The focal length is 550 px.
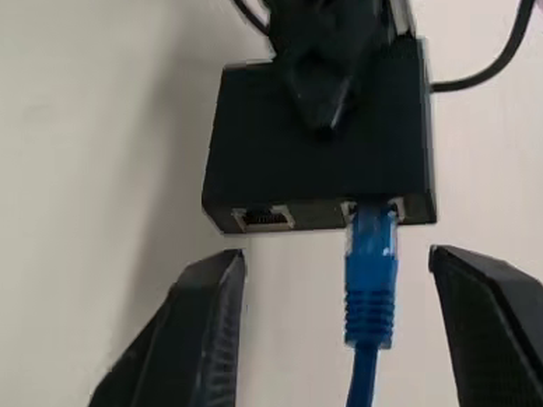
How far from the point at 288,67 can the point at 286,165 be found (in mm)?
23

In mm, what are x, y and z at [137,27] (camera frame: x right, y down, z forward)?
(-63, -83, 264)

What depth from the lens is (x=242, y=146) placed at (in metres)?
0.135

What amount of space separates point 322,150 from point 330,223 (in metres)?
0.018

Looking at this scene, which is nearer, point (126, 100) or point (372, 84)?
point (372, 84)

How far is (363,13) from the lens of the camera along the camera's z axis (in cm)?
12.9

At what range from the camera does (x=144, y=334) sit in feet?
0.235

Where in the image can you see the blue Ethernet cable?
(367, 286)

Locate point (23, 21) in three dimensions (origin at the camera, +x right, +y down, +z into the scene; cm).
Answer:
(-10.2, -7.5, 22.9)

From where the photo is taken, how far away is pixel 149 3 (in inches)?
10.85

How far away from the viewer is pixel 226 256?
0.095m

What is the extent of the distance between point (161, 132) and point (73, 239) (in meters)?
0.068

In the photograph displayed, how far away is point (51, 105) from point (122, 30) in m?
0.061

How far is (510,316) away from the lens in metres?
0.070

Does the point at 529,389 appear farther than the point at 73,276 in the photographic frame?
No

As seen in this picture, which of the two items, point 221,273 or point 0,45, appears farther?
point 0,45

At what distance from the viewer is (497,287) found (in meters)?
0.075

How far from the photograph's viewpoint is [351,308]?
0.127 meters
